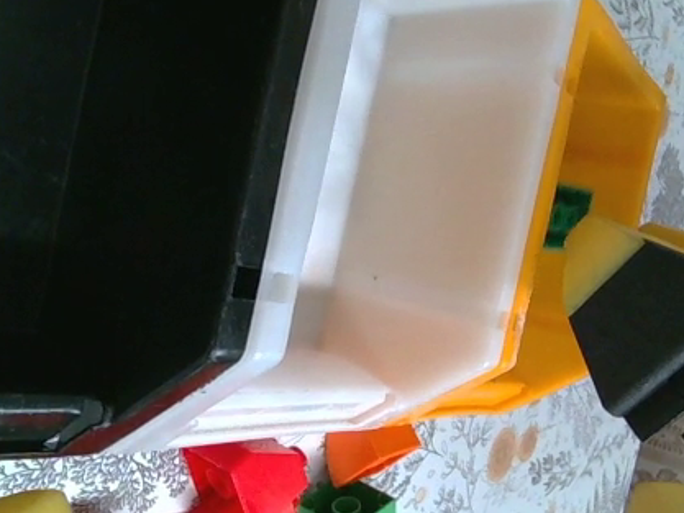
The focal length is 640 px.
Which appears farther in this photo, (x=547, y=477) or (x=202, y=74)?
(x=547, y=477)

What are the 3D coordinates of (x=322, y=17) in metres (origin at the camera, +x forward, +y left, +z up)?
(0.141, 0.004, 0.052)

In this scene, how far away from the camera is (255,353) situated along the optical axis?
142mm

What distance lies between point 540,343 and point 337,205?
0.469ft

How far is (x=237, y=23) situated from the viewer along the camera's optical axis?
0.478 ft

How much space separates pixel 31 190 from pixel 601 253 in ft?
0.585

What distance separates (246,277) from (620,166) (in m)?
0.250

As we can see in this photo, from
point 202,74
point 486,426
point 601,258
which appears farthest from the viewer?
point 486,426

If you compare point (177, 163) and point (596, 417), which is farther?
point (596, 417)

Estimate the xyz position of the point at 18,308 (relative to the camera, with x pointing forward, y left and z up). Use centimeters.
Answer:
(17.5, 8.9, -1.5)

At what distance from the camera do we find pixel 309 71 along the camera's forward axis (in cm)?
14.1

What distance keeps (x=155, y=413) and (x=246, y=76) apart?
3.24 inches

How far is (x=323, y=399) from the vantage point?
0.216 metres

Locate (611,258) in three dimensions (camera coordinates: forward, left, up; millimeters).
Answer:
(214, -90, -1)

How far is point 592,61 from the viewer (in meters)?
0.267

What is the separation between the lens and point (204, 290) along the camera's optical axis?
13.9 centimetres

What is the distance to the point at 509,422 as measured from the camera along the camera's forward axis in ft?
1.417

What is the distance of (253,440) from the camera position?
22.3 cm

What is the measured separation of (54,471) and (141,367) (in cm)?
7.3

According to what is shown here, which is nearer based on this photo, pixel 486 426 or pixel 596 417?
pixel 486 426

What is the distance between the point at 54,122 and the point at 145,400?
0.083 metres

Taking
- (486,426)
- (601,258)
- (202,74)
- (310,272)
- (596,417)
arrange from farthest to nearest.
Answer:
(596,417) → (486,426) → (310,272) → (601,258) → (202,74)

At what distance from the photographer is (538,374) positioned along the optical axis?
333mm
